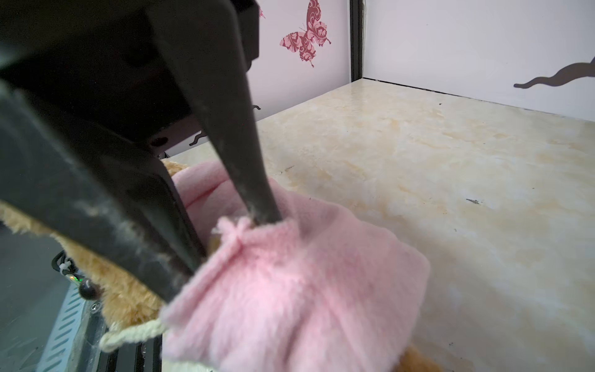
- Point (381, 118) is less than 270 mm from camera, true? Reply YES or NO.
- NO
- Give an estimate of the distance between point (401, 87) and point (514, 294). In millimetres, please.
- 566 mm
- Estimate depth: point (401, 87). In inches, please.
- 24.5 in
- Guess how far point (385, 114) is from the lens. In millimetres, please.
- 515 mm
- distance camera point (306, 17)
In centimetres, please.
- 65.5 cm
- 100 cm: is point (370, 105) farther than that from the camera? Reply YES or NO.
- NO
